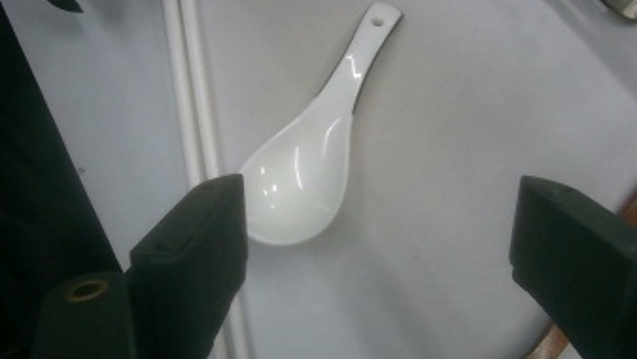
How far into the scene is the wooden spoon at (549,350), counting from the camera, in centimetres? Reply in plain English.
I'd estimate 15cm.
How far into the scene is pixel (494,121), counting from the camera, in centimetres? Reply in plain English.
I'd estimate 19cm.
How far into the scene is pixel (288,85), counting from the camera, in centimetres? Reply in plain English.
I'd estimate 20cm.
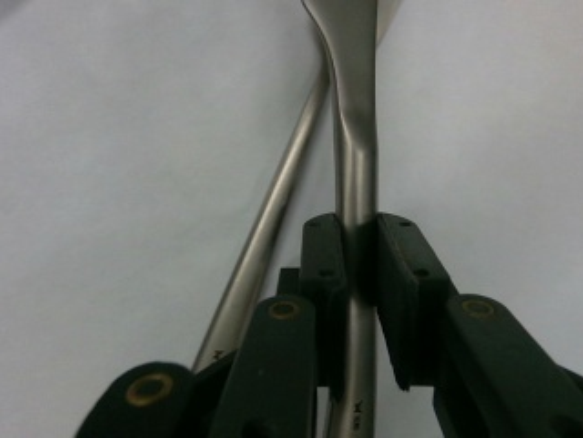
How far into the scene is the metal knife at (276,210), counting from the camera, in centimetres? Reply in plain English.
I'd estimate 12cm.
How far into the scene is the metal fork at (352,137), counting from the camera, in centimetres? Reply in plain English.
I'd estimate 9cm.
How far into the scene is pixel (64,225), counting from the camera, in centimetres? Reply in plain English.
I'd estimate 12cm.
